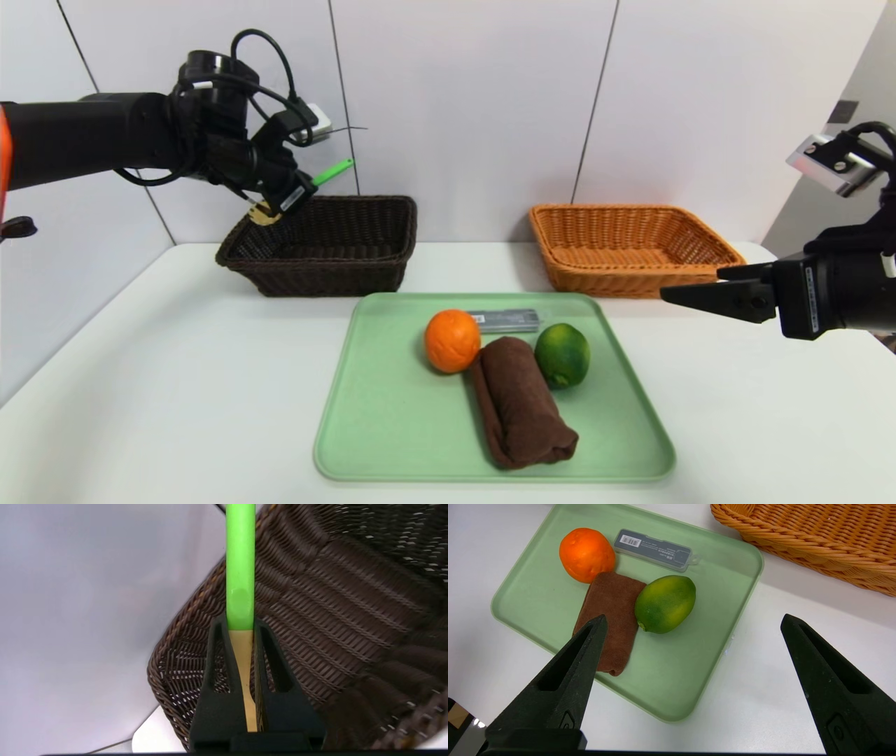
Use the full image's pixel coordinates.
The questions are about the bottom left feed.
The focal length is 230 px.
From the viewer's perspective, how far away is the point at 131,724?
383 mm

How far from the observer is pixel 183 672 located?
10.69 inches

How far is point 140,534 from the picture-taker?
0.158 meters

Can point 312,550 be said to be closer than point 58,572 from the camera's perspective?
No

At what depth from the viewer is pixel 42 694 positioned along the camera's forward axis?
210mm

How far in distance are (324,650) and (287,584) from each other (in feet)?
0.290

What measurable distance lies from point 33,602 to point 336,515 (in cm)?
27.5

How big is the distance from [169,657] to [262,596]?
13.0 cm

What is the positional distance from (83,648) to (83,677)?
4.6 centimetres

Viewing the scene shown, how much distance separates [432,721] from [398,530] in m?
0.158

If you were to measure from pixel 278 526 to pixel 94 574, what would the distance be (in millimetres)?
164

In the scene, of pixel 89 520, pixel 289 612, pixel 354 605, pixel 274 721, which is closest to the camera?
pixel 274 721

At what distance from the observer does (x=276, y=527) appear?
21.1 centimetres

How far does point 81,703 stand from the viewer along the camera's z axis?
25.7 centimetres

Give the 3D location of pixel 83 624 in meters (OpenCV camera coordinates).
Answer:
(-0.114, -0.006, 0.183)

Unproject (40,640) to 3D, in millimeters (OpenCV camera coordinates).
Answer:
(-139, 7, 170)

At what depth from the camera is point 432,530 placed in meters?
0.174

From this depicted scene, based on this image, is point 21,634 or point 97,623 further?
point 97,623

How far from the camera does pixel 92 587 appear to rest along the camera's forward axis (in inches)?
6.46

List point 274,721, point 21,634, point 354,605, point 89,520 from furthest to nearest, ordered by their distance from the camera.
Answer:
point 354,605
point 21,634
point 89,520
point 274,721

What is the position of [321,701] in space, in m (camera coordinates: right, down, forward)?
(0.107, 0.075, 0.245)

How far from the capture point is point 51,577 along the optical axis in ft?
0.466

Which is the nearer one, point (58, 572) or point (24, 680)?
point (58, 572)
